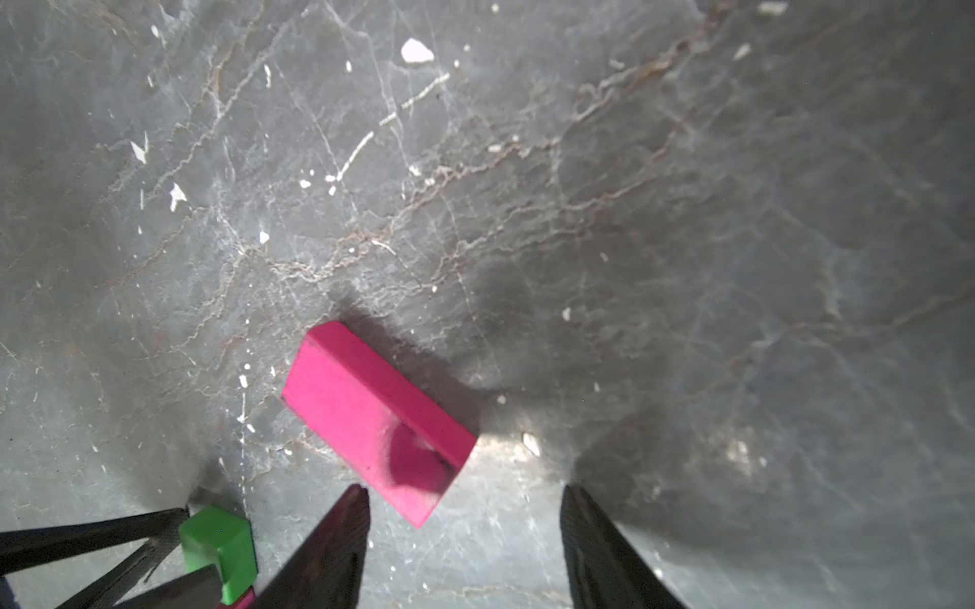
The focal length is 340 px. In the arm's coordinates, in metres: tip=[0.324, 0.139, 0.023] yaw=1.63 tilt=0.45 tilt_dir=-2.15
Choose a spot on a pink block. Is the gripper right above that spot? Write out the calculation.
Pink block: at (377, 419)
Spot straight below the gripper: (486, 470)
Gap right in the picture ~ -0.028 m
Gap up in the picture ~ 0.019 m
Picture right, in the arm's axes = (cos(yaw), sin(yaw)) = (cos(1.63), sin(1.63)) = (-0.059, 0.998)
Picture up, in the arm's axes = (-sin(yaw), cos(yaw)) = (-0.998, -0.059)
Move = gap right * picture right + gap up * picture up = -0.028 * (-0.059, 0.998) + 0.019 * (-0.998, -0.059) = (-0.017, -0.029) m
Target = tip + move = (0.324, 0.139) + (-0.017, -0.029) = (0.307, 0.110) m
Length of the move = sqrt((-0.017)**2 + (-0.029)**2) = 0.034 m
Lined up (within 0.02 m)? 0.034 >= 0.02, so no
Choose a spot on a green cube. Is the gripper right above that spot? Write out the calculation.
Green cube: at (215, 534)
Spot straight below the gripper: (486, 470)
Gap right in the picture ~ -0.128 m
Gap up in the picture ~ -0.059 m
Picture right, in the arm's axes = (cos(yaw), sin(yaw)) = (cos(1.63), sin(1.63)) = (-0.059, 0.998)
Picture up, in the arm's axes = (-sin(yaw), cos(yaw)) = (-0.998, -0.059)
Move = gap right * picture right + gap up * picture up = -0.128 * (-0.059, 0.998) + (-0.059) * (-0.998, -0.059) = (0.066, -0.124) m
Target = tip + move = (0.324, 0.139) + (0.066, -0.124) = (0.390, 0.015) m
Length of the move = sqrt(0.066**2 + (-0.124)**2) = 0.140 m
Lined up (within 0.02 m)? 0.140 >= 0.02, so no
